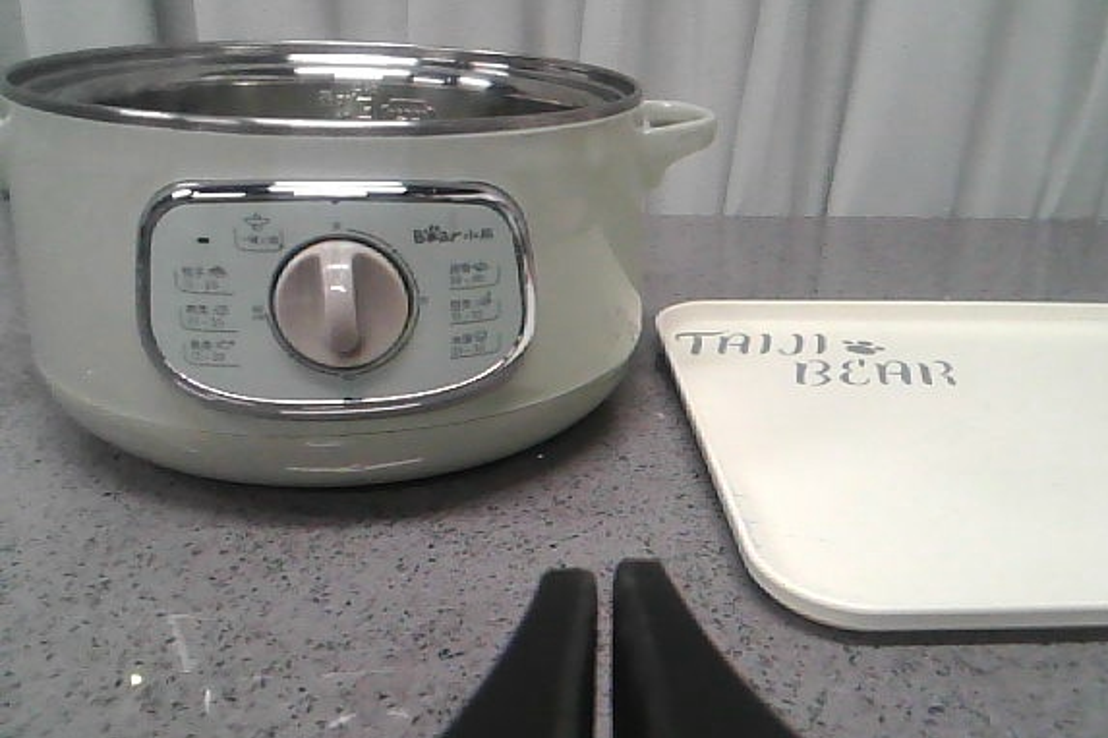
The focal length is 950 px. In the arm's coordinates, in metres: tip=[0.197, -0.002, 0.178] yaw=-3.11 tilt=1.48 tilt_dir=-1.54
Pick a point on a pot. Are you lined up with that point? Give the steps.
Pot: at (316, 263)
Where the gripper would land if it went straight down: below the image
Gap right in the image ≈ -0.080 m
Gap up in the image ≈ 0.176 m
Image right, in the arm's axes = (cos(yaw), sin(yaw)) = (cos(-3.11), sin(-3.11)) = (-1.000, -0.032)
Image up, in the arm's axes = (-sin(yaw), cos(yaw)) = (0.032, -1.000)
Move = gap right × image right + gap up × image up = -0.080 × (-1.000, -0.032) + 0.176 × (0.032, -1.000) = (0.086, -0.173) m
Target = tip + move = (0.197, -0.002) + (0.086, -0.173) = (0.283, -0.175) m
Distance to move = √(0.086² + (-0.173)²) = 0.193 m
Lined up (within 0.02 m)? 0.193 ≥ 0.02, so no
